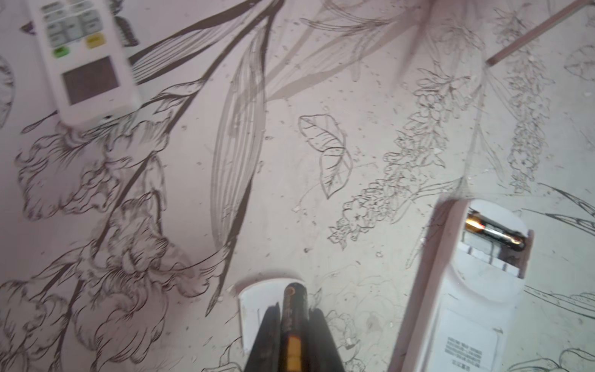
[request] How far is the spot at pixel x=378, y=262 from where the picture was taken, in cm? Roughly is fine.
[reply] From the lens, the spot at pixel x=378, y=262 is about 20 centimetres away.
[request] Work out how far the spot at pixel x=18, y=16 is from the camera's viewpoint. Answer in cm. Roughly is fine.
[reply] The distance between the lens and the spot at pixel x=18, y=16 is 21 centimetres.
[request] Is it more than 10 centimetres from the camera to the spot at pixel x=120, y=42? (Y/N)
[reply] Y.
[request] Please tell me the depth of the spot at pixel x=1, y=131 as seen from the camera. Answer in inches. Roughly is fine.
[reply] The camera sees the spot at pixel x=1, y=131 at a depth of 8 inches.
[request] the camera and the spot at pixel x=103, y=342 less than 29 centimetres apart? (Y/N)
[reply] Y.
